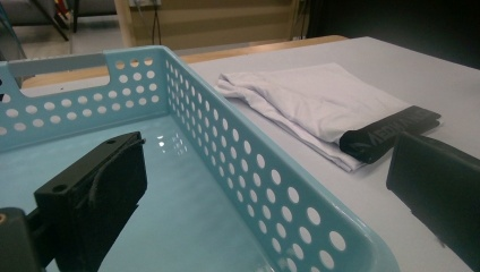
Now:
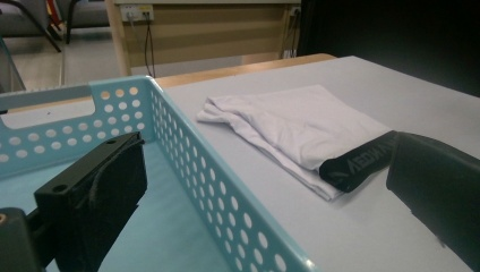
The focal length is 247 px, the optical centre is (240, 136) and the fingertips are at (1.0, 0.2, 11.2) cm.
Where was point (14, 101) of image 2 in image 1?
[29, 67]
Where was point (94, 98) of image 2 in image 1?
[109, 67]
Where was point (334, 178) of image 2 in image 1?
[356, 149]
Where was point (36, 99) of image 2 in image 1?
[50, 66]
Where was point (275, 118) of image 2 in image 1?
[291, 93]
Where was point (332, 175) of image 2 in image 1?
[354, 146]
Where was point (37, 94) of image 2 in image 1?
[51, 61]
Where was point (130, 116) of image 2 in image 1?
[145, 87]
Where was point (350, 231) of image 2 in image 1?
[373, 201]
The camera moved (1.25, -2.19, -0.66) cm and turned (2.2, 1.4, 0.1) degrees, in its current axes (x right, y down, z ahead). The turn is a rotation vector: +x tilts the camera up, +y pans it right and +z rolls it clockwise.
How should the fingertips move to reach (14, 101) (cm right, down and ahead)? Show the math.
Same point in image 1: (29, 67)
Lens distortion: small
With the camera's turn undone = (29, 67) rotated by (-2.2, -1.4, -0.1) degrees = (20, 76)
Shift in y = 76 - 101 = -25 px
Pixels from centre = 76 - 136 = -60 px
Depth = (focal length * move down - pixels from centre * move ahead) / shift = (247 * (-2.19) - (-60) * (-0.66)) / (-25) = (-540.93 - 39.6) / (-25) = -580.53 / (-25) = 23.2 cm
Right of the camera ≈ -21.5 cm
Down from the camera ≈ -3.3 cm
From the fingertips = (right, down, depth) - fingertips = (-21.5, -3.3, 23.2) - (1.0, 0.2, 11.2) = (-22.5, -3.5, 12.0) cm
Between the fingers? no
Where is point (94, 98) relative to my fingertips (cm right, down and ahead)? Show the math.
Same point in image 1: (109, 67)
Lens distortion: small
With the camera's turn undone = (109, 67) rotated by (-2.2, -1.4, -0.1) degrees = (102, 77)
Shift in y = 77 - 98 = -21 px
Pixels from centre = 77 - 136 = -59 px
Depth = (focal length * move down - pixels from centre * move ahead) / shift = (247 * (-2.19) - (-59) * (-0.66)) / (-21) = (-540.93 - 38.94) / (-21) = -579.87 / (-21) = 27.6 cm
Right of the camera ≈ -16.5 cm
Down from the camera ≈ -4.3 cm
From the fingertips = (right, down, depth) - fingertips = (-16.5, -4.3, 27.6) - (1.0, 0.2, 11.2) = (-17.5, -4.5, 16.4) cm
Between the fingers? no
